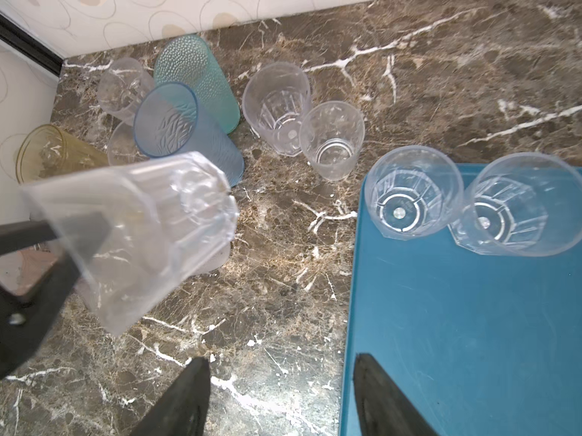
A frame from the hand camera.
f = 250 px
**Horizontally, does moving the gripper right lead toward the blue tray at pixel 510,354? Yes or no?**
yes

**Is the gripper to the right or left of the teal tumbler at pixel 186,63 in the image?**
right

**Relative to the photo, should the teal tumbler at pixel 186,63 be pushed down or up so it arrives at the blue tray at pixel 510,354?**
down

